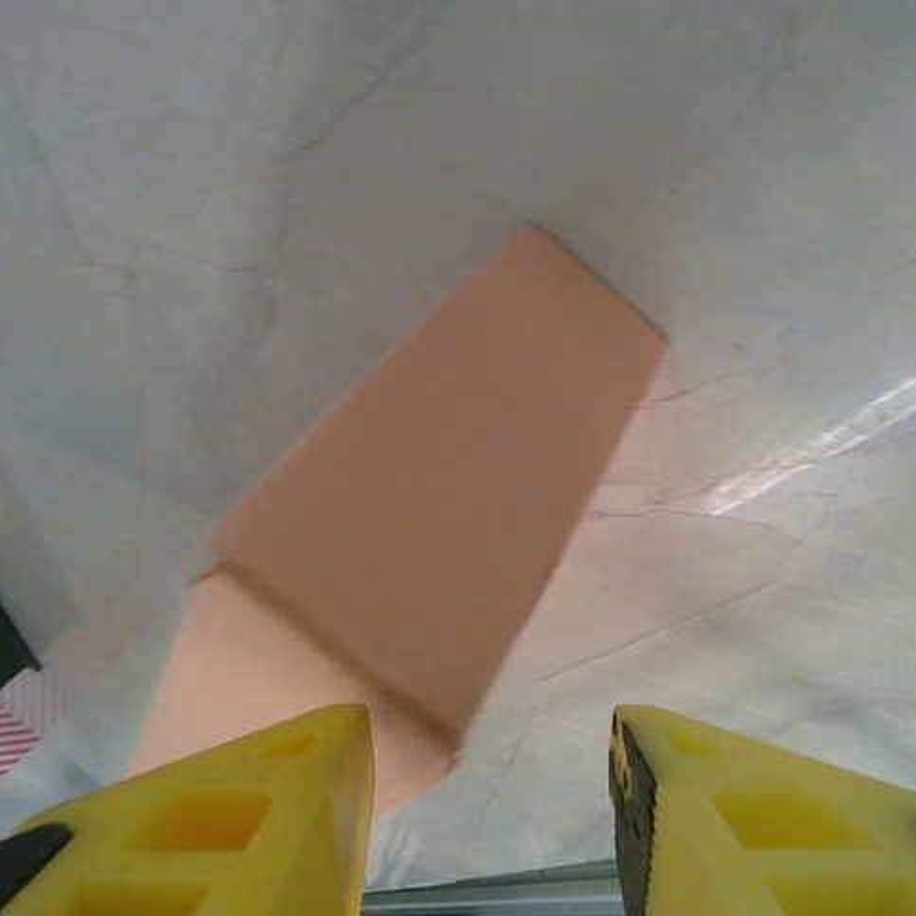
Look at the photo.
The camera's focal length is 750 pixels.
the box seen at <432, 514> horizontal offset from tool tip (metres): left: 0.008
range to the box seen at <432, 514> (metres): 0.111
